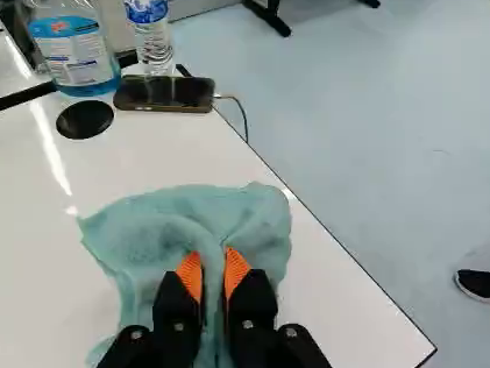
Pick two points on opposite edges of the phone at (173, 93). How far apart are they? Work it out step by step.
Actual size: about 15.8 cm
Opposite edges: (117, 92), (212, 95)
Apparent size = sqrt((212 - 117)^2 + (95 - 92)^2) = 95 px
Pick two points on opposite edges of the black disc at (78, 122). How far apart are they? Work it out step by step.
Actual size: about 8.7 cm
Opposite edges: (60, 132), (110, 107)
Apparent size = sqrt((110 - 60)^2 + (132 - 107)^2) = 56 px
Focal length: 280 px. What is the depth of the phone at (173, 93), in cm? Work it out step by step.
Depth = focal length * actual size / apparent size = 280 * 15.8 / 95 = 46.6 cm
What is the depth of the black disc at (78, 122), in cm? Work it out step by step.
Depth = focal length * actual size / apparent size = 280 * 8.7 / 56 = 43.5 cm
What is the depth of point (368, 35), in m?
2.04
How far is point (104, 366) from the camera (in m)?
0.11
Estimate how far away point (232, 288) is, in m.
0.13
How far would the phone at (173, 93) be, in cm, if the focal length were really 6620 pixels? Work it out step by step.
Depth = focal length * actual size / apparent size = 6620 * 15.8 / 95 = 1101.0 cm
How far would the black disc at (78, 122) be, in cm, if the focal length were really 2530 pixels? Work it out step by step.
Depth = focal length * actual size / apparent size = 2530 * 8.7 / 56 = 393.1 cm
